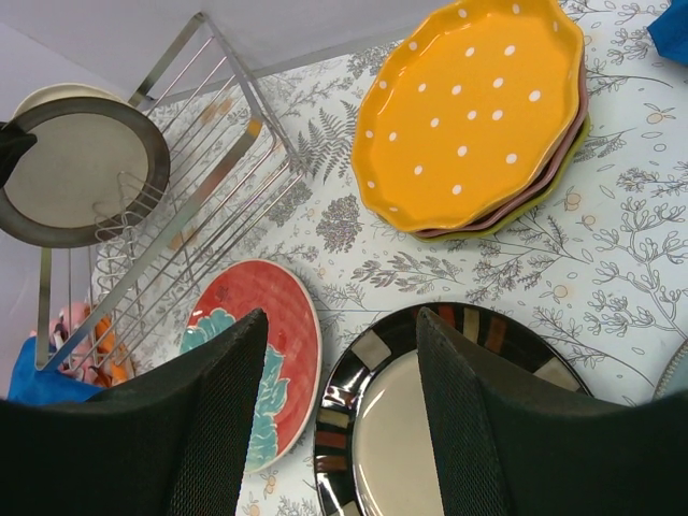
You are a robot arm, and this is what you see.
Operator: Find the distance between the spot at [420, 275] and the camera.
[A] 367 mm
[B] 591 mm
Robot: A
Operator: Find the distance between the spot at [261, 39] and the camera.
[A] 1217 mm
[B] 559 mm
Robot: B
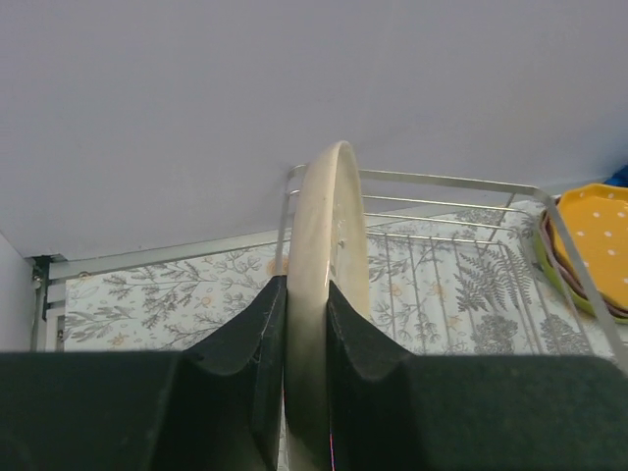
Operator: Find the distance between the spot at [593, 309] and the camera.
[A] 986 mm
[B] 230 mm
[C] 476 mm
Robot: C
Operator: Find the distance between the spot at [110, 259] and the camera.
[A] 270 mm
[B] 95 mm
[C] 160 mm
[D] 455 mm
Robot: D
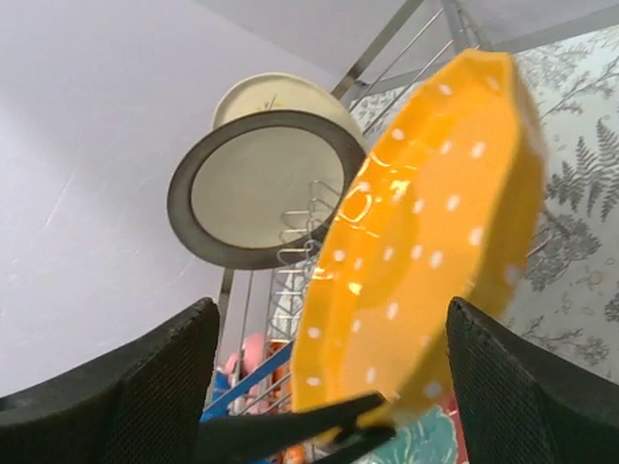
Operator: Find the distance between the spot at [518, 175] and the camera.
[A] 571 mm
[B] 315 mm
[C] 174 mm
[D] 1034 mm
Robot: C
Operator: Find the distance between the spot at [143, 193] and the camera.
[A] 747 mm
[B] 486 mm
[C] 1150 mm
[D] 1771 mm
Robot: A
